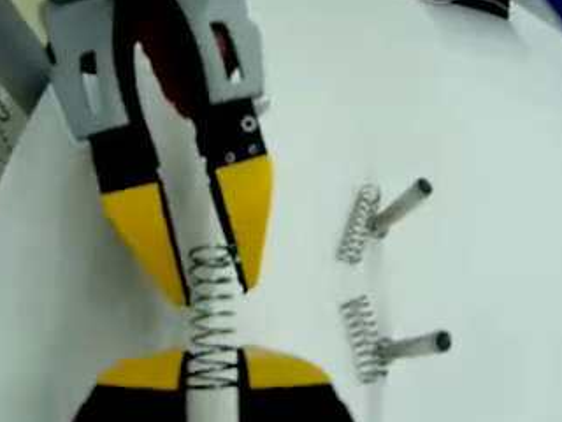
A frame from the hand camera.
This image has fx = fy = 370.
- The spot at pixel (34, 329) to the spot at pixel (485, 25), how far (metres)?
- 0.629 m
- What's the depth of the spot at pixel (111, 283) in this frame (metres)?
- 0.184 m
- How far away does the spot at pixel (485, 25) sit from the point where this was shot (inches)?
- 17.6 in
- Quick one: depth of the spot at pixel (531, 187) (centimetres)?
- 31.3 cm
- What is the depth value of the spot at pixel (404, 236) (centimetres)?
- 24.6 cm
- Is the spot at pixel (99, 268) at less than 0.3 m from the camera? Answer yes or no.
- Yes
